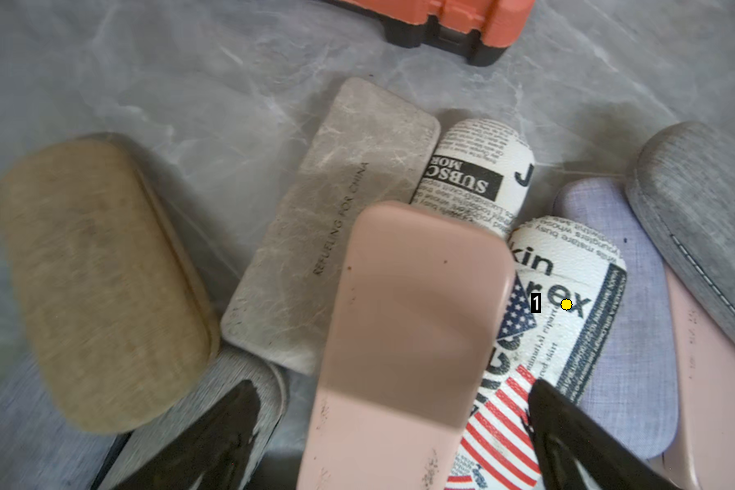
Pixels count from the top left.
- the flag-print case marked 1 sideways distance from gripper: right: 9 centimeters
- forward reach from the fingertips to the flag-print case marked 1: 5 centimeters
